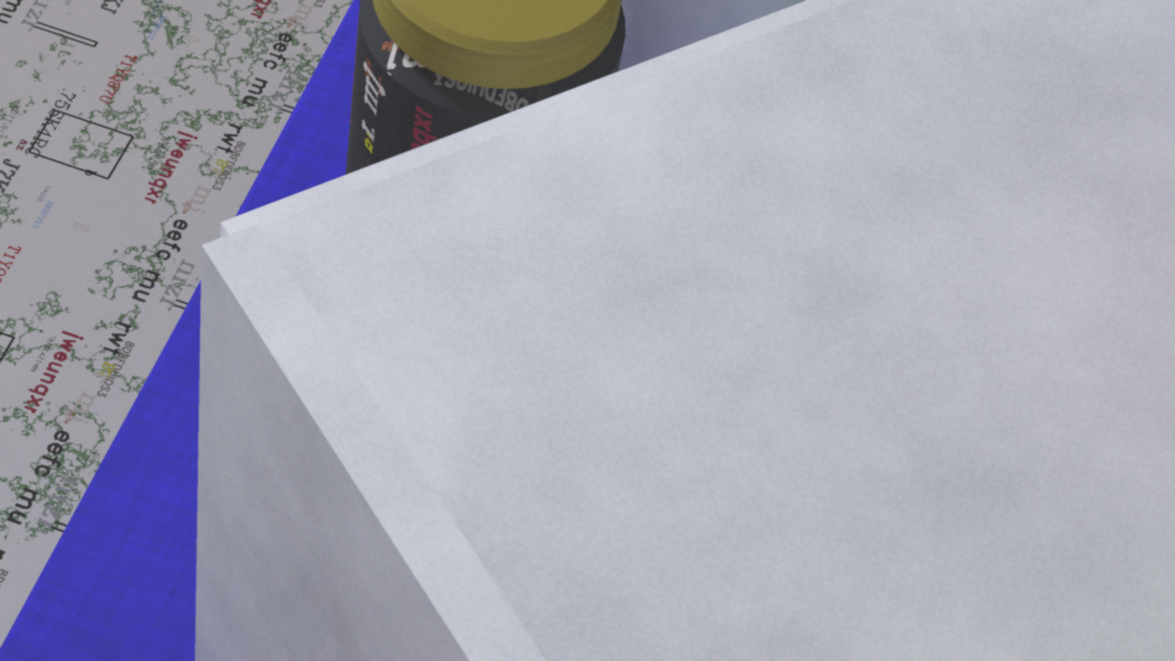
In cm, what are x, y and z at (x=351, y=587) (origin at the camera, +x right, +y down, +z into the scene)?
(-4.2, 4.6, 47.7)

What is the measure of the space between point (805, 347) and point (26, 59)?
140.8 cm

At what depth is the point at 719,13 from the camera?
2.257 feet

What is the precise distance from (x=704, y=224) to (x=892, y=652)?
0.094 m

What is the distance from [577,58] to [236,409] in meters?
0.132

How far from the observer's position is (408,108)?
0.596 m

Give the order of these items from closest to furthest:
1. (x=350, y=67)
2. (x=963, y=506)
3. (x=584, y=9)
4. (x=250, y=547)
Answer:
(x=963, y=506), (x=250, y=547), (x=584, y=9), (x=350, y=67)

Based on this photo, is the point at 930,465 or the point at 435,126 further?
the point at 435,126

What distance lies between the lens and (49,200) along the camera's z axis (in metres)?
1.746

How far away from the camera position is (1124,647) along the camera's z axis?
0.454 metres

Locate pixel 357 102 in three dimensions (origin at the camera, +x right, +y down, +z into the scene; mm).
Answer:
(-53, -52, 617)

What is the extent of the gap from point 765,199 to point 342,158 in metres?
0.249

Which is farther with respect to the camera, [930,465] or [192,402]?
[192,402]

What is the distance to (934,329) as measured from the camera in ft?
1.606

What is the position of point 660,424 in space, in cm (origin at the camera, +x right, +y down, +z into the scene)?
(1.3, 1.6, 46.9)

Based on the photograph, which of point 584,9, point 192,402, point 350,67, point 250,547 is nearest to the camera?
point 250,547

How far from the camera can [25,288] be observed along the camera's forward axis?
1701mm

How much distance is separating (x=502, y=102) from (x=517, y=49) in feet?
0.054

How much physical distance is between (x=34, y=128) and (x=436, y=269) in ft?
4.416

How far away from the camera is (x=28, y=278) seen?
5.598ft

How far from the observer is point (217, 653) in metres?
0.579

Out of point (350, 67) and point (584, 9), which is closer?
point (584, 9)

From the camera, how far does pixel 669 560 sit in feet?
1.485
